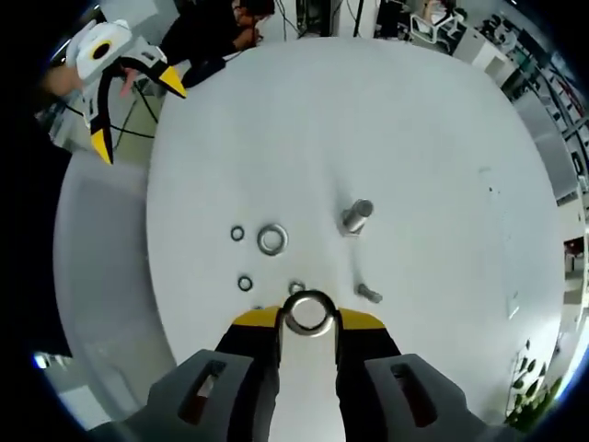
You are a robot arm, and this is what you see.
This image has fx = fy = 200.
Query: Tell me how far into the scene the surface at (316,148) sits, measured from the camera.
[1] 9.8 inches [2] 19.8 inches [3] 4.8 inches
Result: 1
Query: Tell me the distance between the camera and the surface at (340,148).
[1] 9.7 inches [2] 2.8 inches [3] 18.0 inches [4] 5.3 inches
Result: 1
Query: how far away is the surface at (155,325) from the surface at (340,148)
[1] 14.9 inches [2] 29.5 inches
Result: 1
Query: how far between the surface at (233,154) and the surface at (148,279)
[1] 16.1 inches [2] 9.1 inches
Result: 2
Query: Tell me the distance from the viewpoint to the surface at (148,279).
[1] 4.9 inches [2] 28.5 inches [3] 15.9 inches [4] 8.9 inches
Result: 4
